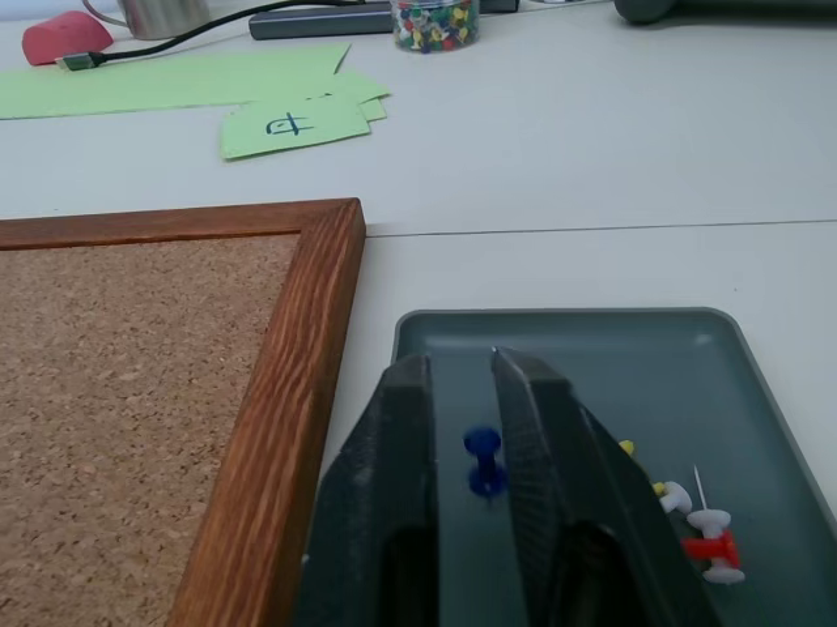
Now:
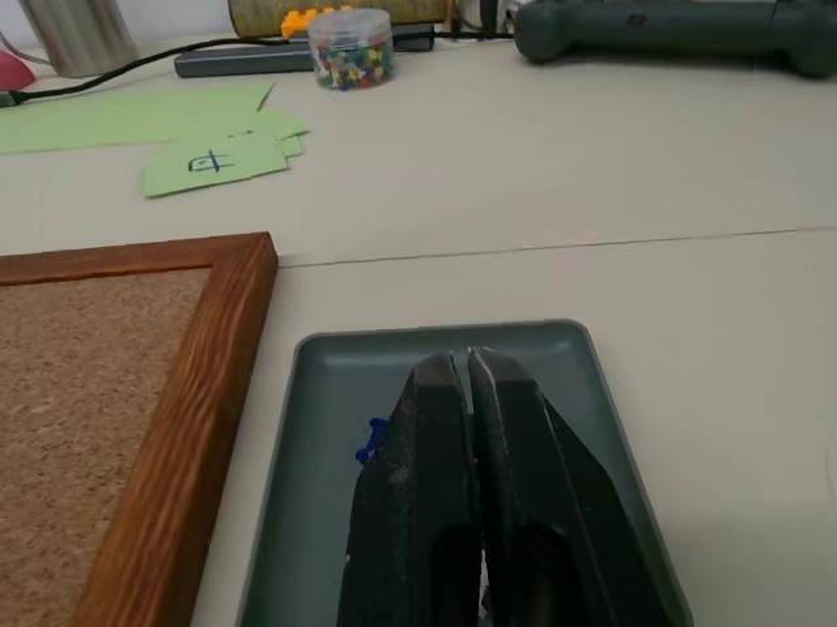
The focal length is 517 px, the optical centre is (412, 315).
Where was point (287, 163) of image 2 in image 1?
[368, 128]
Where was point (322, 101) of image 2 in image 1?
[402, 63]
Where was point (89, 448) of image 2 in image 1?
[180, 422]
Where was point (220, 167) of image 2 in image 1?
[299, 130]
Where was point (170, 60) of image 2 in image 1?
[245, 21]
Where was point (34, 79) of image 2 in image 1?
[112, 41]
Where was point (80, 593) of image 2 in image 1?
[177, 582]
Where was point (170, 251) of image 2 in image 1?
[256, 215]
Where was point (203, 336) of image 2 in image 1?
[296, 307]
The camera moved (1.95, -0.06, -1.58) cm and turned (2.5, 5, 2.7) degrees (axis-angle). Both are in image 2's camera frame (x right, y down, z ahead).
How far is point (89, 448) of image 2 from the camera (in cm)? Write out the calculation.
In image 1: (180, 422)
Lens distortion: small
Corrected for the turn = (180, 422) rotated by (-2.5, -5, -2.7) degrees = (127, 464)
Parallax in x = 127 - 89 = 38 px
Pixels from centre = 127 - 412 = -285 px
Depth = (focal length × move right - pixels from centre × move ahead) / parallax = (517 × 1.95 - (-285) × (-1.58)) / 38 = (1008.15 - 450.3) / 38 = 557.85 / 38 = 14.7 cm
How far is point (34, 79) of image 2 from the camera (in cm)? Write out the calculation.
In image 1: (112, 41)
Lens distortion: small
Corrected for the turn = (112, 41) rotated by (-2.5, -5, -2.7) degrees = (43, 70)
Parallax in x = 43 - 34 = 9 px, too small to triangulate
Estimated depth ≈ 44.1 cm
